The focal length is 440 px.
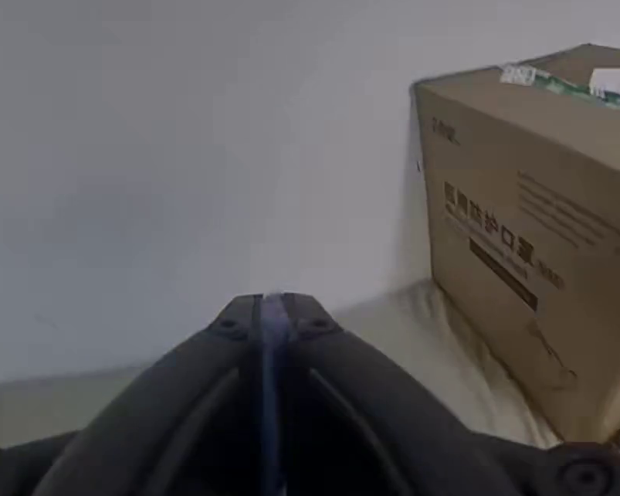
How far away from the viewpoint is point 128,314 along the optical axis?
940 mm

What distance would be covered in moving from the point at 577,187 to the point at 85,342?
3.353 ft

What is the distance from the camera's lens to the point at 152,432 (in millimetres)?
67

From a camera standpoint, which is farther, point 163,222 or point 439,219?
point 439,219

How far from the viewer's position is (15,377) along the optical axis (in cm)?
97.0

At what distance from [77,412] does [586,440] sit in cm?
97.8

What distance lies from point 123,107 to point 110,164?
0.117 metres

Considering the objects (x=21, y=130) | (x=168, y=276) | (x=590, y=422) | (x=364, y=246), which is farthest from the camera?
(x=364, y=246)

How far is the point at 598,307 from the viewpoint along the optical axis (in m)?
0.517

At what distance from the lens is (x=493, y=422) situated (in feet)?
2.361

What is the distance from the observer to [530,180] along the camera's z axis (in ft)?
1.931

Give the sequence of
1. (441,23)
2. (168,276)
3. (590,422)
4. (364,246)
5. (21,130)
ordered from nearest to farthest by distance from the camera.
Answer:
(590,422) < (21,130) < (441,23) < (168,276) < (364,246)

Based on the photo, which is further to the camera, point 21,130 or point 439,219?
point 439,219

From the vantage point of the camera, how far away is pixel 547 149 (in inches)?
20.89

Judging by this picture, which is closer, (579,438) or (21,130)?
(579,438)

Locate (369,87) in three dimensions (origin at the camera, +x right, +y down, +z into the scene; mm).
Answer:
(122, -311, 821)

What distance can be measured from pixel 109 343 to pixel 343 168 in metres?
0.674

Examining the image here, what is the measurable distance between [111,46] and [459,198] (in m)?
0.718

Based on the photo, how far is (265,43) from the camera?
2.384ft

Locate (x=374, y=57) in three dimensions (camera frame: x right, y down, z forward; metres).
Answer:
(0.132, -0.364, 0.791)

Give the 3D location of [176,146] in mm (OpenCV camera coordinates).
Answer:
(-252, -185, 784)

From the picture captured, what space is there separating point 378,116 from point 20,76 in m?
0.711

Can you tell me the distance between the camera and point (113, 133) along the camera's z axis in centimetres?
74.2
